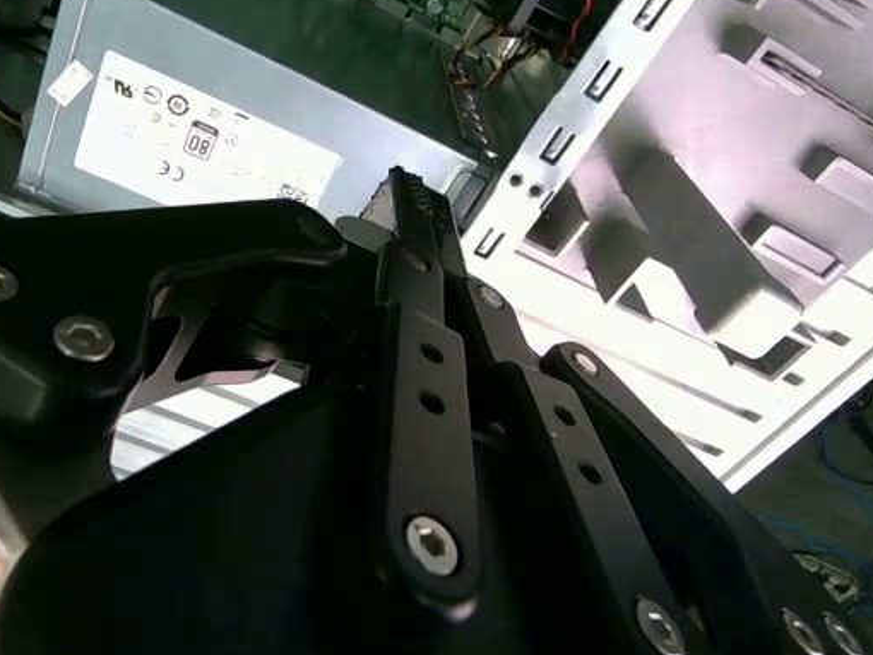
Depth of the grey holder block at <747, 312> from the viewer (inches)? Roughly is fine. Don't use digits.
ten inches
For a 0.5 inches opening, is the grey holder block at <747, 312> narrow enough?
no
